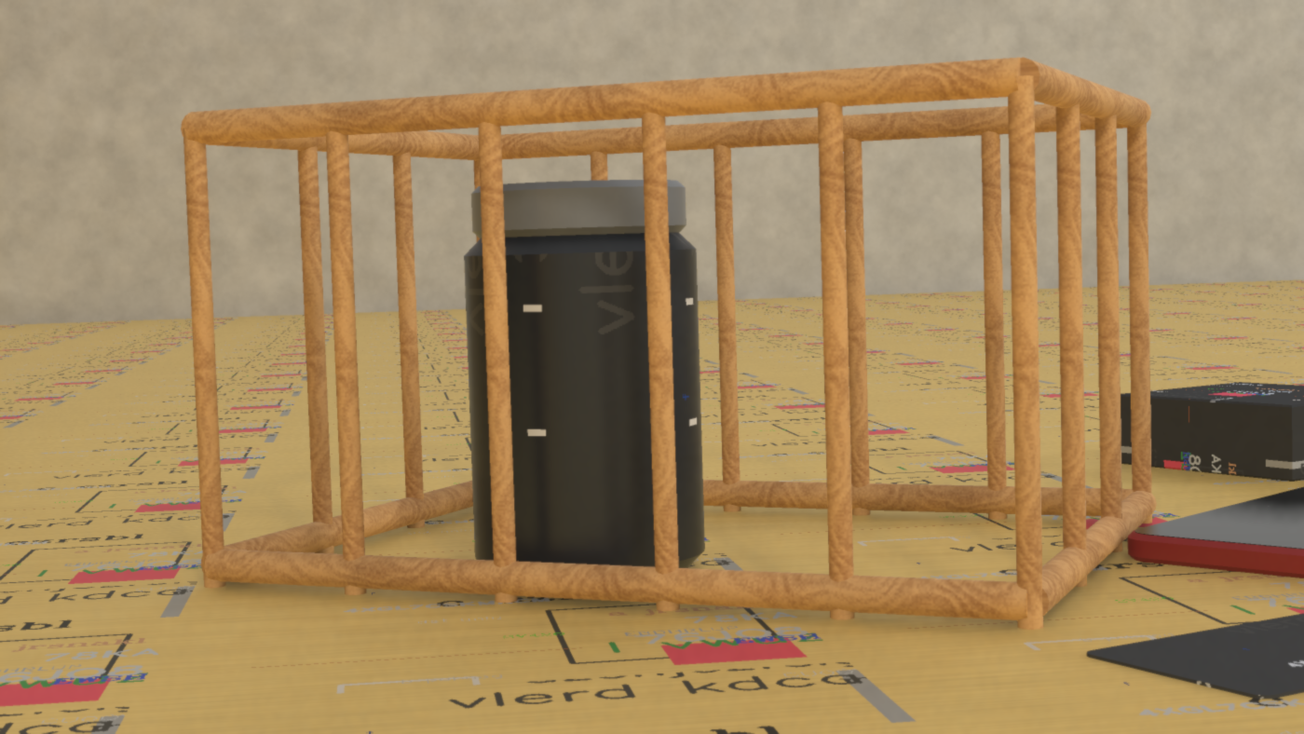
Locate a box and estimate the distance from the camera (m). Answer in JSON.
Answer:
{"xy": [1225, 429], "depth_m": 0.747}

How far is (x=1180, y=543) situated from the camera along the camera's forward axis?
54.9 cm

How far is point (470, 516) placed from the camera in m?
0.697

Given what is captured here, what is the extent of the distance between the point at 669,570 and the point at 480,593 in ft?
0.190

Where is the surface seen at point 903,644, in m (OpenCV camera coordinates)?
(0.060, 0.066, 0.457)

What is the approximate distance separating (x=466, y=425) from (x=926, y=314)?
1349mm

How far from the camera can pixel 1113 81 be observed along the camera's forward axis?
3.202 m

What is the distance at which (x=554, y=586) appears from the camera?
1.699 ft

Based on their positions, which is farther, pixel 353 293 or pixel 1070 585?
pixel 353 293

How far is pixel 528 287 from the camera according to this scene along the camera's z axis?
535 mm

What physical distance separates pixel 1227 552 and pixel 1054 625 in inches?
3.58

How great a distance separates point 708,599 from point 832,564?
35 mm

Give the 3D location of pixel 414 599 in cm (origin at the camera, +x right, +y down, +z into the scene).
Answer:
(-6.6, 6.5, 53.5)

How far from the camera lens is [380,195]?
3.044 metres

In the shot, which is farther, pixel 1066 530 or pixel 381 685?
pixel 1066 530

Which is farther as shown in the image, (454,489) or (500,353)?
(454,489)

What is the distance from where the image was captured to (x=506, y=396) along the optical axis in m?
0.523

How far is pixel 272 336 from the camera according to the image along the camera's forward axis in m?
2.262
